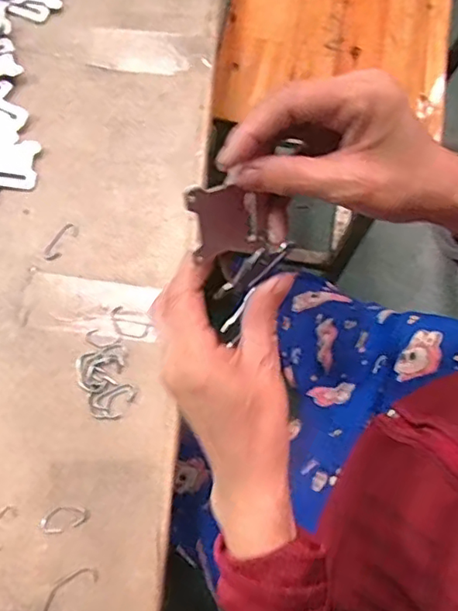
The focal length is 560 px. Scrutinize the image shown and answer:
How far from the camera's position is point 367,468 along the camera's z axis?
1.464 ft

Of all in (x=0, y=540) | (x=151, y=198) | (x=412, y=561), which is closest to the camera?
(x=412, y=561)

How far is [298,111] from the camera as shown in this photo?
0.828ft

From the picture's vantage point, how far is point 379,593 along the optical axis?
0.38 m

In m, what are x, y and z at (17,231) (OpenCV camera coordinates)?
(-0.181, -0.064, 0.466)

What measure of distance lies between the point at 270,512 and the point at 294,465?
9.96 inches

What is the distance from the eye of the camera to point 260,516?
0.31 metres

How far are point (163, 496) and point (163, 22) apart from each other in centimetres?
42.8

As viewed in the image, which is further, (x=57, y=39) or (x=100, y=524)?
(x=57, y=39)

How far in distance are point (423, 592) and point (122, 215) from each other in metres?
0.35

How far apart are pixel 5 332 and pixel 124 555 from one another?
0.19 metres

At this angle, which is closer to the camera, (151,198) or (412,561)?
(412,561)

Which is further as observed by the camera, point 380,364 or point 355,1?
point 355,1

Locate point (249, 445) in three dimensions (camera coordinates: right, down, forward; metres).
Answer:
(0.010, 0.073, 0.306)

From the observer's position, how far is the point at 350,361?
0.65 metres

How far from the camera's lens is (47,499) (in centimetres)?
42.6

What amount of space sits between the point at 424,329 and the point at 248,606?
0.34 metres

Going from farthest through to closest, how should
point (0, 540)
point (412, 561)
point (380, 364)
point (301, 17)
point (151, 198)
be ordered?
point (301, 17)
point (380, 364)
point (151, 198)
point (0, 540)
point (412, 561)

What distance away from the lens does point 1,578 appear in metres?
0.41

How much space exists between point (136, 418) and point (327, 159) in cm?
26.3

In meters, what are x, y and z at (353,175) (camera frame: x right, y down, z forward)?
(0.058, -0.062, 0.265)

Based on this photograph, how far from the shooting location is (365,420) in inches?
20.97

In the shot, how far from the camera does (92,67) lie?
20.17 inches
